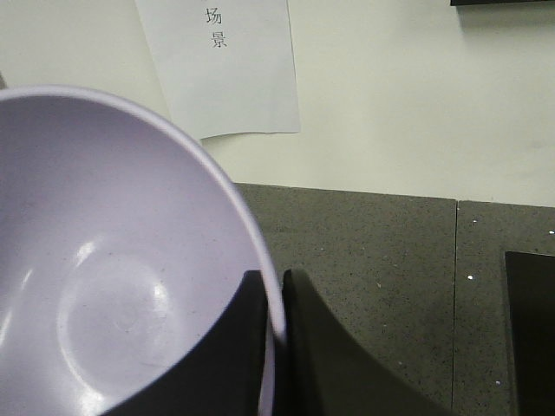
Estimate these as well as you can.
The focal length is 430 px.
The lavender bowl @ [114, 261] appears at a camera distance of 7 inches.
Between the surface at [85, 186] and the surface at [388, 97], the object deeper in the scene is the surface at [388, 97].
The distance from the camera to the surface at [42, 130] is 5 inches.
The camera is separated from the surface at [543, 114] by 22 inches.
